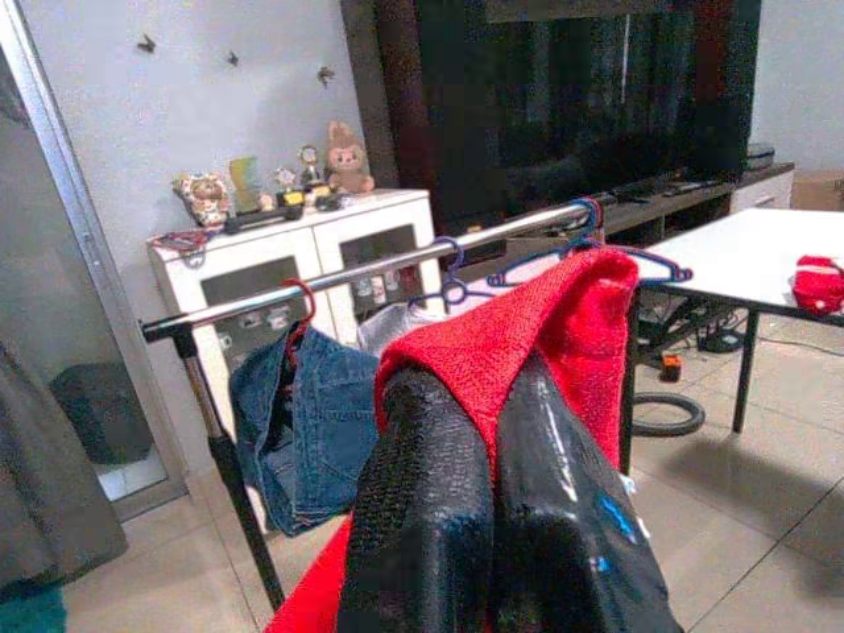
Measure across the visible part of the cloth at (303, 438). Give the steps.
True size ≈ 25.6 cm
Opposite edges: (303, 335), (303, 530)
Size in pixels = 530 − 335 = 195 px
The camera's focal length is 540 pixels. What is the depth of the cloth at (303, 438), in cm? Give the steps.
Distance from the camera = focal length × true size ÷ size in pixels = 540 × 25.6 ÷ 195 = 70.9 cm
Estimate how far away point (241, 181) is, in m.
1.525
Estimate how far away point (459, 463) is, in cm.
6.1
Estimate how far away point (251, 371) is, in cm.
77.0
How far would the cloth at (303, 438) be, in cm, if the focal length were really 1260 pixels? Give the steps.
Distance from the camera = focal length × true size ÷ size in pixels = 1260 × 25.6 ÷ 195 = 165.4 cm
